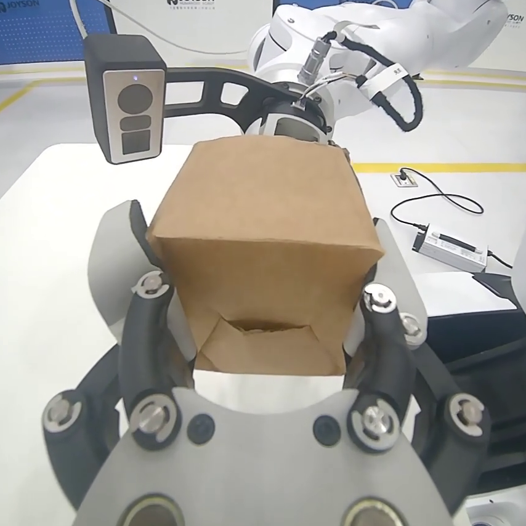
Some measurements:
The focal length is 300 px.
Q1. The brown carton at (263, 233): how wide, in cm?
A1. 7.4 centimetres

